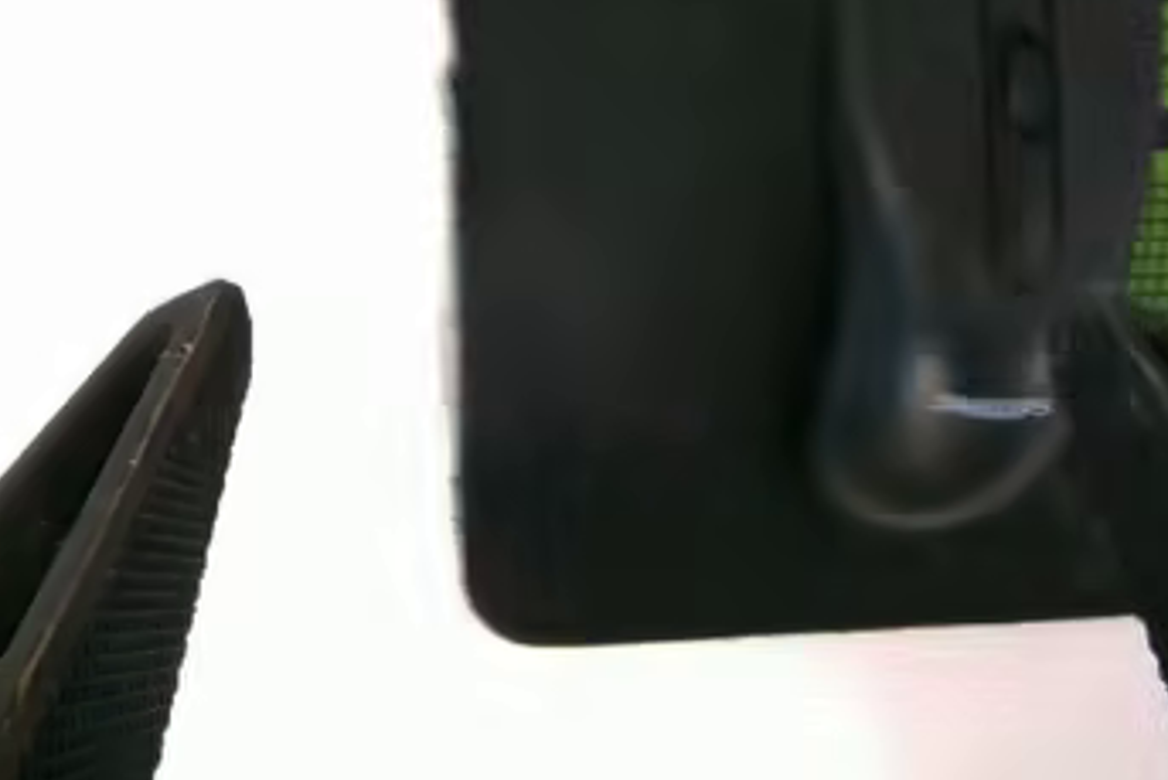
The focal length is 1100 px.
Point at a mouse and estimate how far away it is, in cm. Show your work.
Location: (989, 35)
Edge pixels: (835, 232), (1131, 242)
Span in the image = sqrt((1131 - 835)**2 + (242 - 232)**2) = 296 px
Physical span ~ 5.3 cm
Distance from the camera = focal length * physical span / span in the image = 1100 * 5.3 / 296 = 19.7 cm
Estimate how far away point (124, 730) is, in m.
0.09
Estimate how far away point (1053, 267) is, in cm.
20.0
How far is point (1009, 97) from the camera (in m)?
0.19
